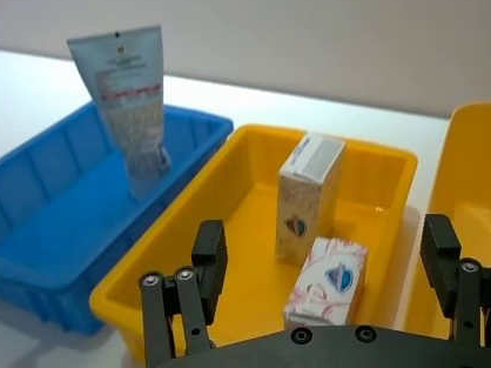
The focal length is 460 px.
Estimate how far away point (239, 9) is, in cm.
59.7
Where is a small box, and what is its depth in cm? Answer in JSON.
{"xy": [310, 173], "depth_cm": 33.4}
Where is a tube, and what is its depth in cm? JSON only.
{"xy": [120, 65], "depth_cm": 38.5}
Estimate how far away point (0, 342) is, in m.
0.348
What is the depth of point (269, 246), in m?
0.411
